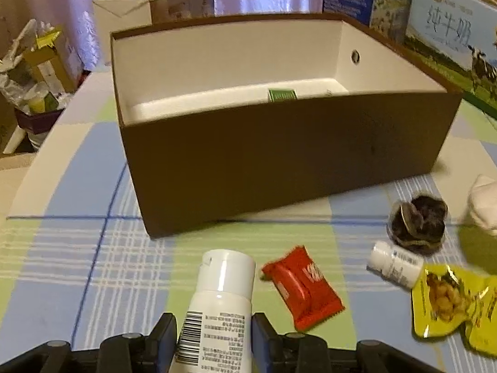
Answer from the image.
**If you rotated the image a half turn, which side of the yellow snack pouch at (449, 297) would the red packet at (309, 297) be on, right or left?**
right

**Claim one: the box at (210, 148) is bigger than the red packet at (309, 297). Claim two: the red packet at (309, 297) is bigger than the box at (210, 148). Which claim is false, claim one or claim two?**
claim two

**A curtain drawn across the picture starting from the right side would cover which first, the red packet at (309, 297) or the yellow snack pouch?**
the yellow snack pouch

**If a claw at its widest opening fit the red packet at (309, 297) with no room to spare, could it pick up the box at (210, 148)?**
no

